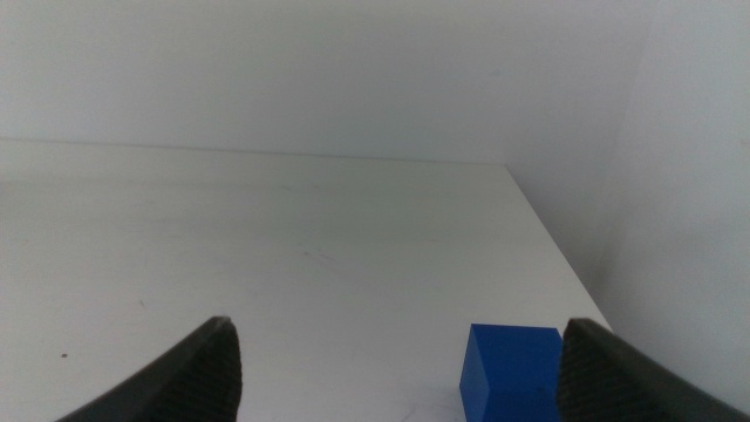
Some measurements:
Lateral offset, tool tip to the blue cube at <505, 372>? About 5.8 centimeters right.
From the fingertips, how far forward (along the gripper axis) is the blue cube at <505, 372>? Estimated 12.3 centimeters.
